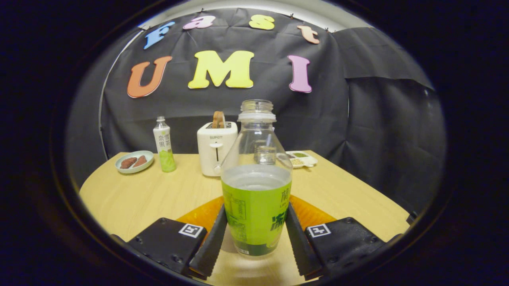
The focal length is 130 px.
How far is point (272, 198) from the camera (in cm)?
8.9
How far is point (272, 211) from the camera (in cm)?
9.0
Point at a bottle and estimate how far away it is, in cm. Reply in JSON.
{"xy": [257, 167], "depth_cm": 9.4}
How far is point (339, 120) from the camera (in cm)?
78.5
